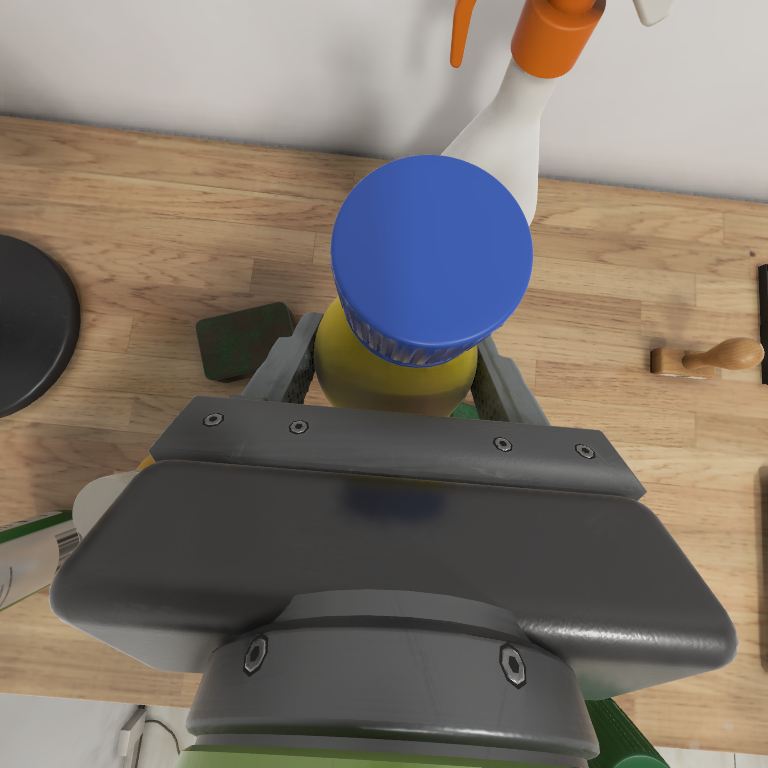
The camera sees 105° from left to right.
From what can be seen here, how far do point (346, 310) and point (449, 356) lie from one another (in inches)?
0.88

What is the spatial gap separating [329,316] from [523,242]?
76 millimetres

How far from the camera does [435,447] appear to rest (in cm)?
7.0

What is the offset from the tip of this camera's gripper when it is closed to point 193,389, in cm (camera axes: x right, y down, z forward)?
(-21.6, 3.2, 16.3)

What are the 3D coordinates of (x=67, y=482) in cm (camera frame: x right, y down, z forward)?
(-33.4, 10.4, 31.1)

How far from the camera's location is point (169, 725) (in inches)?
42.84

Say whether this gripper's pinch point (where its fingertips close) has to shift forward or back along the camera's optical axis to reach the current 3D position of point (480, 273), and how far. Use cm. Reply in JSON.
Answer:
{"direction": "back", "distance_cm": 11.1}

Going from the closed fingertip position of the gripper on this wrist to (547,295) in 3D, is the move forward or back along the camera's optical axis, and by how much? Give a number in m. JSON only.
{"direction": "forward", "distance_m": 0.187}

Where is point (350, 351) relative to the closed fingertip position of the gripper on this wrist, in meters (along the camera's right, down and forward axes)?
(-0.016, 0.016, -0.072)

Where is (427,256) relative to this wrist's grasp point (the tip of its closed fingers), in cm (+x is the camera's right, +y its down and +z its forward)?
(0.1, 0.4, -11.1)

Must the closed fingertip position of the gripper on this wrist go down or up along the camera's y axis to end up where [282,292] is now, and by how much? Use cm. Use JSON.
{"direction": "up", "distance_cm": 7.9}

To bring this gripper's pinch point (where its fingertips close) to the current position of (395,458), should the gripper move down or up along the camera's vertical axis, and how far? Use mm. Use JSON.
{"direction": "down", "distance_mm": 43}

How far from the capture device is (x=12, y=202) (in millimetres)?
342

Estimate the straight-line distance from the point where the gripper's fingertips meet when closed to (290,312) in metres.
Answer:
0.196

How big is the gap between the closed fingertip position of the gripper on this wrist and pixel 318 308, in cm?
20.4

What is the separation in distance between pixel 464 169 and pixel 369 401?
2.83 inches

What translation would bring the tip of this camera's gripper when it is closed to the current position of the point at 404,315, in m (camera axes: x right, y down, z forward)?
(-0.003, 0.015, -0.112)

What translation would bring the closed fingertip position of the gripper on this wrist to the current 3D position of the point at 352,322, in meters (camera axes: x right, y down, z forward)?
(-0.012, 0.014, -0.104)

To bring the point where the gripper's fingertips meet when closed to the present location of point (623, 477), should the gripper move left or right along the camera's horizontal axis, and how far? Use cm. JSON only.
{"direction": "right", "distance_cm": 4.9}

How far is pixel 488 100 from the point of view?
28.8cm
